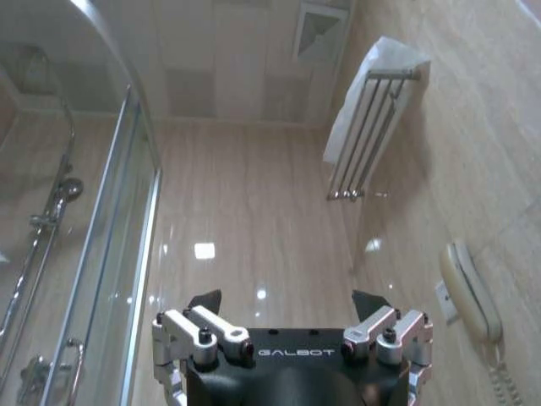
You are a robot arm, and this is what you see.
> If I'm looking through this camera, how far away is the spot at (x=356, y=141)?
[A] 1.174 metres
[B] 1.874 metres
A
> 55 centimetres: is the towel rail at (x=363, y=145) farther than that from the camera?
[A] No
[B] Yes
B
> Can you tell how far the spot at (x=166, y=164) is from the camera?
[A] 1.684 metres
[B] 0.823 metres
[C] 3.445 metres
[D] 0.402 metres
A
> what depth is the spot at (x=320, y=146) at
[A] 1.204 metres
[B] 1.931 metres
B
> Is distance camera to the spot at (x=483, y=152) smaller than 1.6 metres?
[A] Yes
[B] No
A
